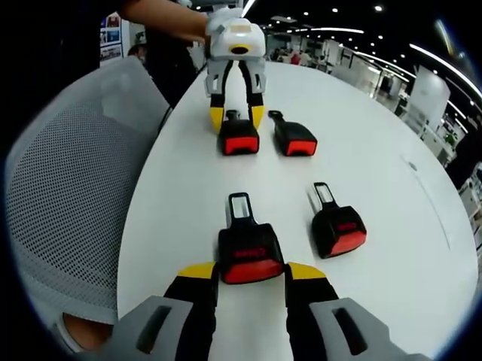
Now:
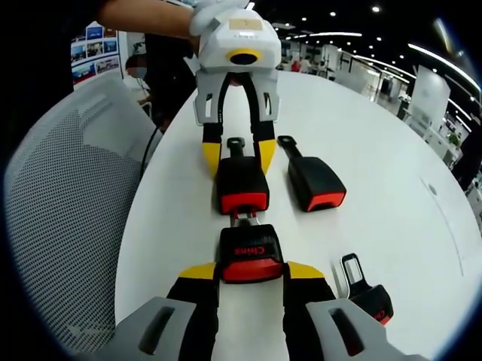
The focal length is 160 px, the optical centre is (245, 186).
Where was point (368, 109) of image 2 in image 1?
[358, 99]
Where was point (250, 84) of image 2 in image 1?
[245, 68]
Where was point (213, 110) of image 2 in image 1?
[218, 85]
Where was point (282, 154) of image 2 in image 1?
[271, 121]
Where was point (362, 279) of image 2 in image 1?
[333, 201]
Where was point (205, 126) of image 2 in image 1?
[213, 96]
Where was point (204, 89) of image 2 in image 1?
[212, 71]
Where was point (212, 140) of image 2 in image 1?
[218, 105]
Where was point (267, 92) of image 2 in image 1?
[257, 74]
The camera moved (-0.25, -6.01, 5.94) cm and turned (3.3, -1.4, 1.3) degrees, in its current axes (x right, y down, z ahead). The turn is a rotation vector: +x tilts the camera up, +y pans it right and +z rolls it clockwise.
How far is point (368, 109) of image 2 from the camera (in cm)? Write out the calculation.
Match in image 1: (358, 99)
Lens distortion: too large to triangulate
Estimated depth ≈ 53.5 cm
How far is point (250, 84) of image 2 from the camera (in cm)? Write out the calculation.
Match in image 1: (245, 68)
Lens distortion: too large to triangulate
Estimated depth ≈ 15.5 cm
